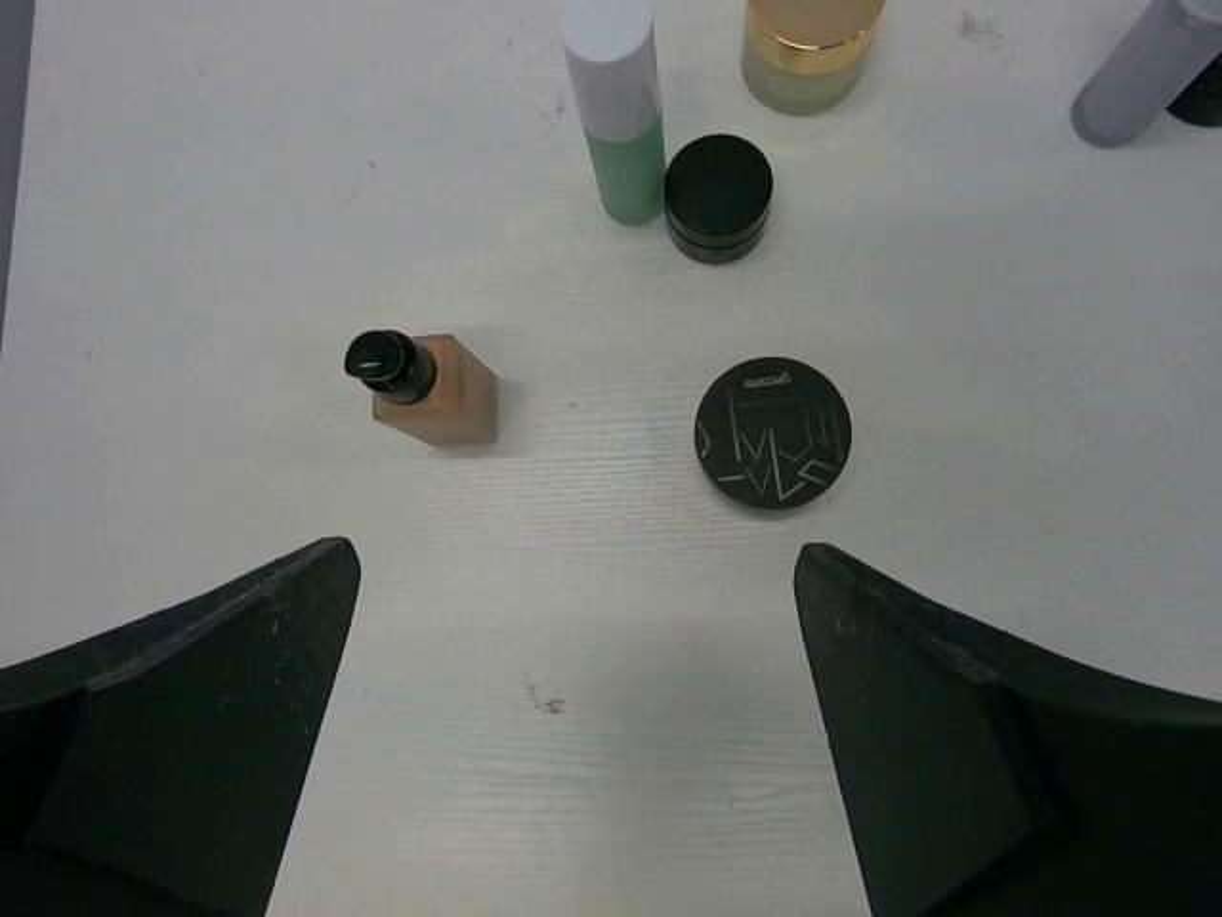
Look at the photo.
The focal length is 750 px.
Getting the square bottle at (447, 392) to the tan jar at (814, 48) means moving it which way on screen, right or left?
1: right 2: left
1: right

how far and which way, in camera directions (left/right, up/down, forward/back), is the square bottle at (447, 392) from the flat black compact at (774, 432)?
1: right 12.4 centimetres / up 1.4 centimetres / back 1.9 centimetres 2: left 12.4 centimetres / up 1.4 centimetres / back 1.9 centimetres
2: left 12.4 centimetres / up 1.4 centimetres / back 1.9 centimetres

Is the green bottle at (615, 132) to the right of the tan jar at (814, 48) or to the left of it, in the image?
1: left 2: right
1: left

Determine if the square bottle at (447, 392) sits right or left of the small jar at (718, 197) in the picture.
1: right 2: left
2: left

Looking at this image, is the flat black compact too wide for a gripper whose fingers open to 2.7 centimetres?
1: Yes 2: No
1: Yes

